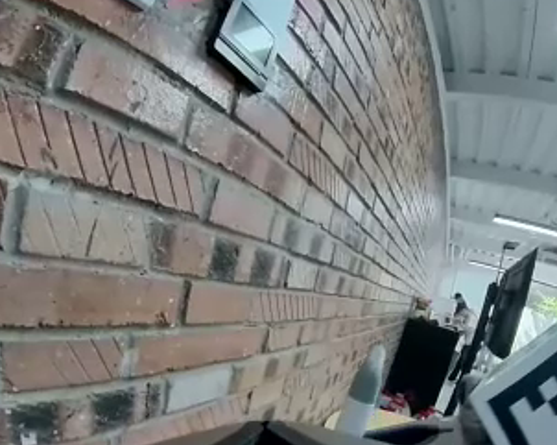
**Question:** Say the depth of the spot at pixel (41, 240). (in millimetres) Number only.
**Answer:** 171

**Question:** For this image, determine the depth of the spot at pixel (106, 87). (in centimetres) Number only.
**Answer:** 20.3

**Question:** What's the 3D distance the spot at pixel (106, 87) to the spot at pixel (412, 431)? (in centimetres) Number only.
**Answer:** 36.9

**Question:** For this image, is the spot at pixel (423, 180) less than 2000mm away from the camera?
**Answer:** yes

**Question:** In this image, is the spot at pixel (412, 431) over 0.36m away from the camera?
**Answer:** no

